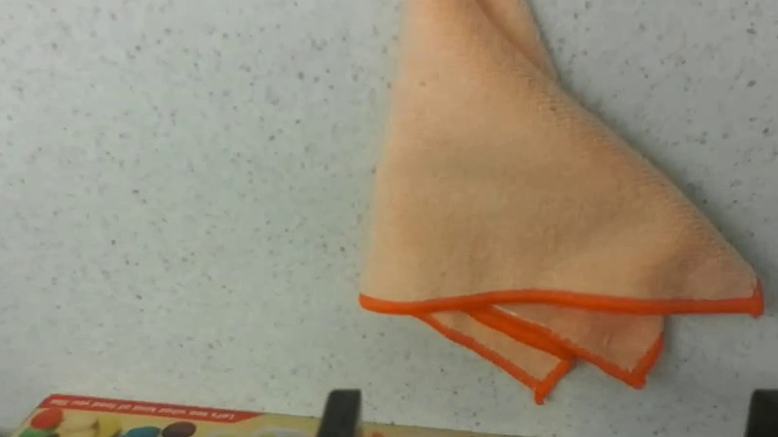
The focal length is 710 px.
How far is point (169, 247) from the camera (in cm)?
32.8
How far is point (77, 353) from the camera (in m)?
0.371
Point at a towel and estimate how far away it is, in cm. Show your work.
Position in the image: (544, 245)
Endpoints: (393, 86), (637, 386)
Size in pixels = √((637 − 393)² + (386 − 86)²) = 387 px
Real size ≈ 15.7 cm
Distance = focal length × real size ÷ size in pixels = 710 × 15.7 ÷ 387 = 28.8 cm
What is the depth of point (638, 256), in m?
0.265
